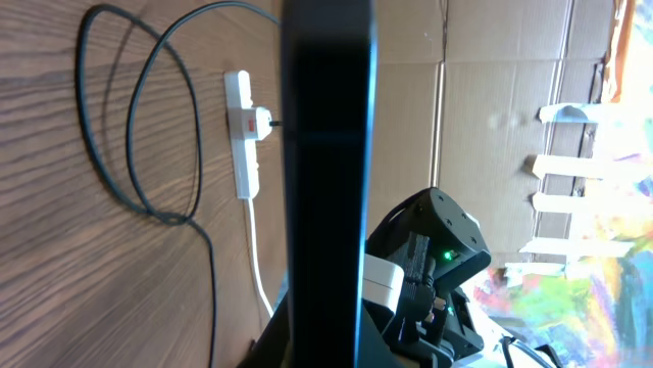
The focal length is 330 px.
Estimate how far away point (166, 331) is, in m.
0.334
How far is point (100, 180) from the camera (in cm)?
24.5
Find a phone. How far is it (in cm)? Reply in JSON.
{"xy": [327, 153], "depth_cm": 4.7}
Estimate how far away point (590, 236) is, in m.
1.006
